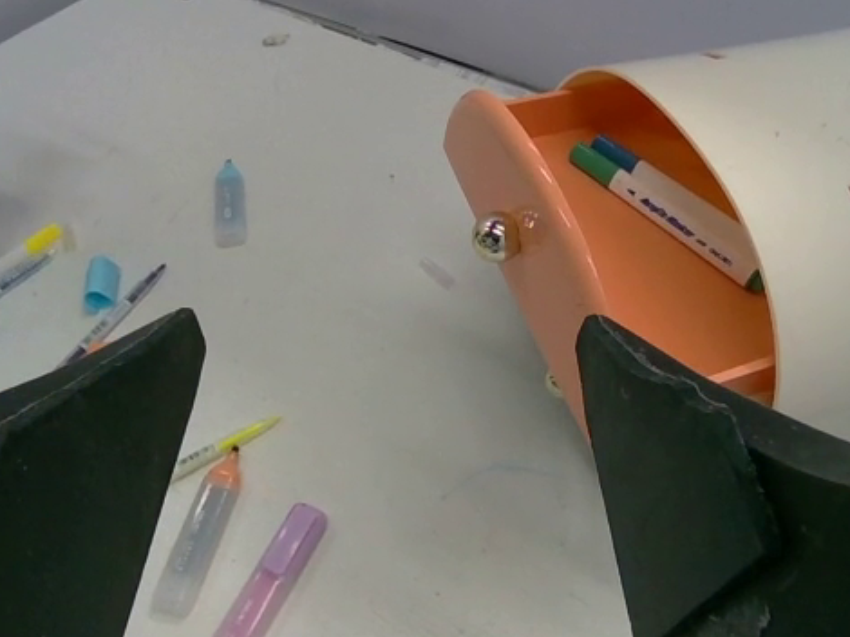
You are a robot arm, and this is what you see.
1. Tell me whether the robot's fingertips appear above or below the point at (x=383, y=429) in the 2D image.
above
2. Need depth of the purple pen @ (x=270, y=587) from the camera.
40.7 centimetres
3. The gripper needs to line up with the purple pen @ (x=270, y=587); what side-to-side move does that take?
7.9 centimetres left
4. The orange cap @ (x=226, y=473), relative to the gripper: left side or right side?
left
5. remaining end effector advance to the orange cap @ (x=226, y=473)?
9.4 centimetres
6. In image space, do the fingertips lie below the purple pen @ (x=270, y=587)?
no
